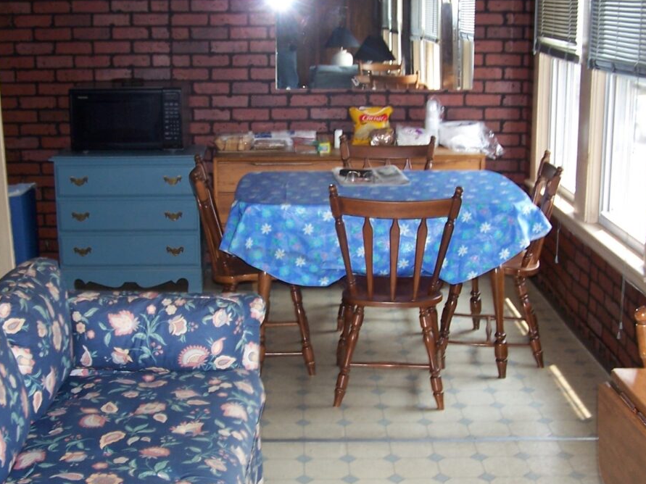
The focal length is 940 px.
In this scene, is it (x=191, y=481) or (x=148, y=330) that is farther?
(x=148, y=330)

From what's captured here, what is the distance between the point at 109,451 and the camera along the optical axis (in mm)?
2282

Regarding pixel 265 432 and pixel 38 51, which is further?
pixel 38 51

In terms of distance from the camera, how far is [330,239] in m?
3.52

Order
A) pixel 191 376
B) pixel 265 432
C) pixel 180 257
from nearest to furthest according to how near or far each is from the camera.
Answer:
pixel 191 376 → pixel 265 432 → pixel 180 257

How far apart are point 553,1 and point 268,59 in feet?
5.10

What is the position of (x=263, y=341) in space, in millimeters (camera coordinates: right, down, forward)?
(-254, 427, 4042)

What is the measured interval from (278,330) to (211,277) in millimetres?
1018

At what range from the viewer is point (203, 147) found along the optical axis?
5.08m

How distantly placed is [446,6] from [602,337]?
82.2 inches

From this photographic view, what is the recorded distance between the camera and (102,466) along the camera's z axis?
2196 mm

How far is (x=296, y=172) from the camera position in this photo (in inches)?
163

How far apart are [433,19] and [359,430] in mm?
2610

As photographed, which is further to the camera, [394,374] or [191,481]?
[394,374]

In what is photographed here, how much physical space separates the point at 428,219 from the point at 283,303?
1.48 metres

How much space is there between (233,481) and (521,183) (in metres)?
3.49

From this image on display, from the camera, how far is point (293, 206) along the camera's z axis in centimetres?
351

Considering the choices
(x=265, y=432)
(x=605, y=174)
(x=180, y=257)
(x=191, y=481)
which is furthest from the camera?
(x=180, y=257)

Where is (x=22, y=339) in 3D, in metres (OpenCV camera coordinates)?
(-0.78, 0.25, 2.46)

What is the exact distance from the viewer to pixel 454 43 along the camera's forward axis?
5.16 meters

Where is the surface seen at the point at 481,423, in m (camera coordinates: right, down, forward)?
(0.58, 0.66, 3.43)

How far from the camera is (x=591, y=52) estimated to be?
13.0 ft

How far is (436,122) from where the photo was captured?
510 cm
